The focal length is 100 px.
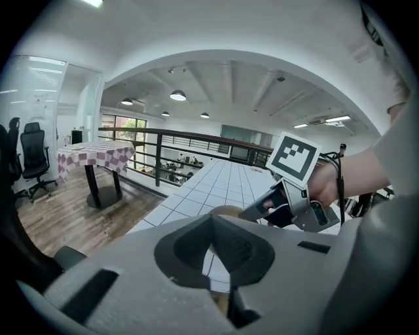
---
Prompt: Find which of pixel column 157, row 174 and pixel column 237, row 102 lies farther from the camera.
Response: Pixel column 237, row 102 is further.

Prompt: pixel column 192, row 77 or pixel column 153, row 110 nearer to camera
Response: Pixel column 192, row 77 is in front.

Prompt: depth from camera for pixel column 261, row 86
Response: Roughly 316 centimetres from the viewpoint.

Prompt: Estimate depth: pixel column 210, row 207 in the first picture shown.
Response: Pixel column 210, row 207 in the first picture shown sits about 31 centimetres away.

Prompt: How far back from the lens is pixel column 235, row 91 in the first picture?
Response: Its depth is about 418 centimetres.

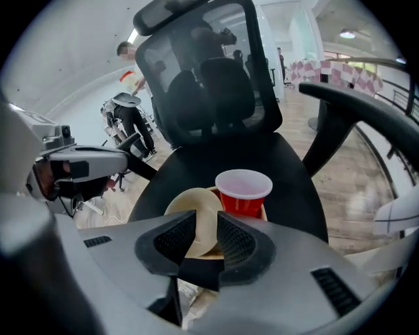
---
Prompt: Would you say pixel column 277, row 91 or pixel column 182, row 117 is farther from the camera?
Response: The more distant is pixel column 277, row 91.

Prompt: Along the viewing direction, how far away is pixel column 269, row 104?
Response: It's 27 centimetres away.

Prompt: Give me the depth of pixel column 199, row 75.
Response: 27 centimetres or so.

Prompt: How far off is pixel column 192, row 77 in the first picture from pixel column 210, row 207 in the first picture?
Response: They're about 497 centimetres apart.

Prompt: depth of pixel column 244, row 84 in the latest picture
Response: 25 centimetres from the camera.

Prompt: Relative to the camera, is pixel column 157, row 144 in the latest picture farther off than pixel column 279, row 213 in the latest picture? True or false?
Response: true

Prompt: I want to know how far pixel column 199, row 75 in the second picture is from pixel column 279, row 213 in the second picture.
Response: approx 44 centimetres

